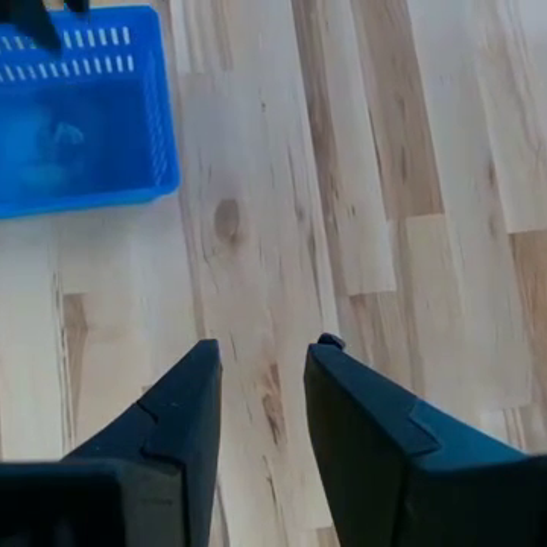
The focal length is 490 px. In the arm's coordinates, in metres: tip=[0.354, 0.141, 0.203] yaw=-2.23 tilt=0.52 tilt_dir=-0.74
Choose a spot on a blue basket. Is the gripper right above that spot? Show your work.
Blue basket: at (35, 129)
Going straight down, the gripper lands at: (218, 356)
Offset right in the image ≈ -0.123 m
Offset up in the image ≈ 0.147 m
Image right, in the arm's axes = (cos(yaw), sin(yaw)) = (cos(-2.23), sin(-2.23)) = (-0.612, -0.790)
Image up, in the arm's axes = (-sin(yaw), cos(yaw)) = (0.790, -0.612)
Move = offset right × image right + offset up × image up = -0.123 × (-0.612, -0.790) + 0.147 × (0.790, -0.612) = (0.191, 0.007) m
Target = tip + move = (0.354, 0.141) + (0.191, 0.007) = (0.545, 0.148) m
Length of the move = √(0.191² + 0.007²) = 0.191 m
Lined up (within 0.02 m)? 0.191 ≥ 0.02, so no
